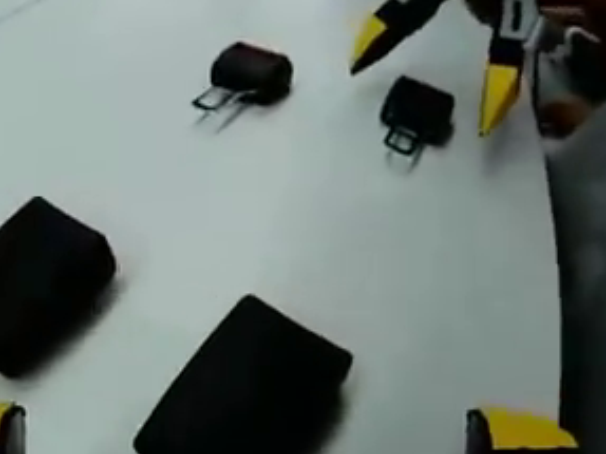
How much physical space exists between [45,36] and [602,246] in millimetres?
492

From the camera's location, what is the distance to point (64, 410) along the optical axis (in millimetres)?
148

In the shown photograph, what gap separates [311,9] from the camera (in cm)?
45.4

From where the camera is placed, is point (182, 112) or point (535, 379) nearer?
point (535, 379)

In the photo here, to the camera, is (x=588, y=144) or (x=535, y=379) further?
(x=588, y=144)

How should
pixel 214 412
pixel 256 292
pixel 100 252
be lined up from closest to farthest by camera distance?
pixel 214 412
pixel 100 252
pixel 256 292

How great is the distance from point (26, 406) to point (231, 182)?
0.16 meters

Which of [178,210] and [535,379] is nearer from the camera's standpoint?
[535,379]

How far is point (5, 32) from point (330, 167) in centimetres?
36.9

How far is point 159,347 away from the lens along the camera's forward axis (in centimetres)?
17.6

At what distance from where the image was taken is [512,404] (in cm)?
18.0

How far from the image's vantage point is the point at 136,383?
0.16 m

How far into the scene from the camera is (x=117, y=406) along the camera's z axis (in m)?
0.15

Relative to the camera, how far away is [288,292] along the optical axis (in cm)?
20.5

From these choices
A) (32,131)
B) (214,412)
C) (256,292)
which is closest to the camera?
(214,412)

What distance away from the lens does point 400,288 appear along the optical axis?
21.6 centimetres

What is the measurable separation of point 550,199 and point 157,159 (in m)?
0.27

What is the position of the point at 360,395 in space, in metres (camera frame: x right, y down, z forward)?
(0.025, 0.070, 0.176)

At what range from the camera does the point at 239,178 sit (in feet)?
0.83

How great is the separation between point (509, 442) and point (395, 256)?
5.79 inches

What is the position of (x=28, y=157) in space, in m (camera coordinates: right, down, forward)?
(-0.170, -0.042, 0.238)

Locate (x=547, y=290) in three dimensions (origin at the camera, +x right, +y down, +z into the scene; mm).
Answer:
(142, 38, 228)

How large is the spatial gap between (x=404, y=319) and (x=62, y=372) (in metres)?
0.15
